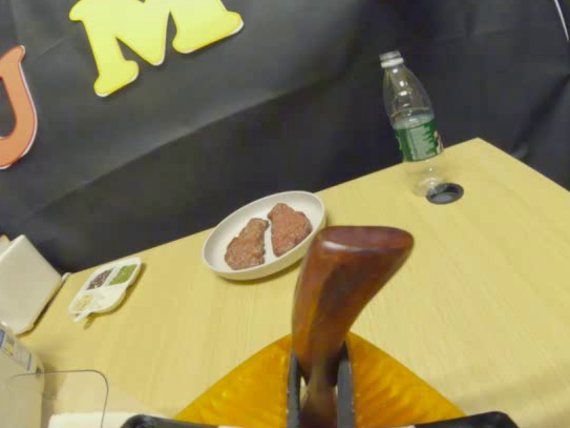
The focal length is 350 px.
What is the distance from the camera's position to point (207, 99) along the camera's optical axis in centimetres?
64.7

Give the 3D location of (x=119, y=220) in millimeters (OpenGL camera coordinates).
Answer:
(-403, -20, -749)

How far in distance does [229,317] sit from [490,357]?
0.30 metres

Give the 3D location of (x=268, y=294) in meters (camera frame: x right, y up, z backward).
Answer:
(-0.022, -0.115, -0.413)

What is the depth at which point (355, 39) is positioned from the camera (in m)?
0.59

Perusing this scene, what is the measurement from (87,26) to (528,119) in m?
1.08

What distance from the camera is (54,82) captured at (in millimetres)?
614

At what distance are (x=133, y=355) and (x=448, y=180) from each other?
0.54m

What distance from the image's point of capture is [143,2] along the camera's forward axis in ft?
1.84

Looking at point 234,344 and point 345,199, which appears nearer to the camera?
point 234,344

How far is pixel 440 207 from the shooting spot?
42.0 centimetres

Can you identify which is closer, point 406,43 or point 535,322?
point 535,322

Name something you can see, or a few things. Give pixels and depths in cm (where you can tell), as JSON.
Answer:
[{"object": "wooden table", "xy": [532, 313], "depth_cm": 22.3}, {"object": "plastic bottle", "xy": [412, 119], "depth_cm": 40.6}, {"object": "dark wooden spoon", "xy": [338, 282]}]

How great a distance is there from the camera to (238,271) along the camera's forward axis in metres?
0.44

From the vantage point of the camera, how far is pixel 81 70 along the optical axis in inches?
24.12

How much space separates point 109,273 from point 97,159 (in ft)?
0.97

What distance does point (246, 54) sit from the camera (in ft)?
2.00

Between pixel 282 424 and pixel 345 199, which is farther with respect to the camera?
pixel 345 199
